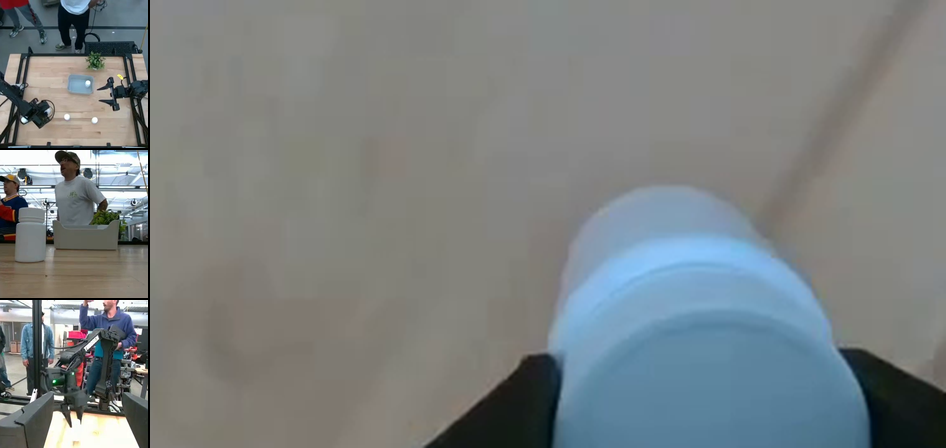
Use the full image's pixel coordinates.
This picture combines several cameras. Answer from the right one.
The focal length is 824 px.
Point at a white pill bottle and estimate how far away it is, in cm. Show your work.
Location: (701, 404)
Edge pixels: (558, 397), (857, 385)
Size in pixels = sqrt((857 - 558)**2 + (397 - 385)**2) = 299 px
True size ~ 3.4 cm
Distance from the camera = focal length * true size / size in pixels = 824 * 3.4 / 299 = 9.4 cm
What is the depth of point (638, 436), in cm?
9.3
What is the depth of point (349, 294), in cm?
17.9
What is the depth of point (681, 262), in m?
0.104
